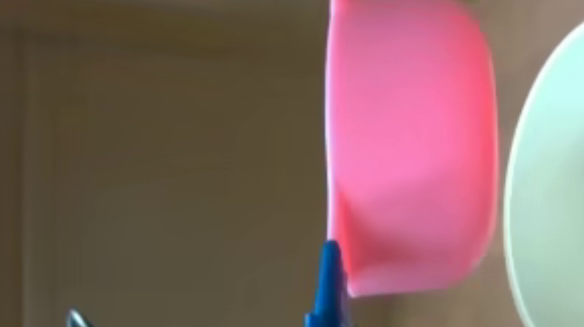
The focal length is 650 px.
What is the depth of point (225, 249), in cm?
107.3
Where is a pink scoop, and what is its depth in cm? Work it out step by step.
Location: (412, 111)
Opposite edges: (328, 142), (496, 142)
Size in the image = 496 - 328 = 168 px
Actual size ≈ 3.4 cm
Depth = focal length * actual size / size in the image = 650 * 3.4 / 168 = 13.2 cm
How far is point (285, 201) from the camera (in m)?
1.074
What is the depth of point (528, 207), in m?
0.388
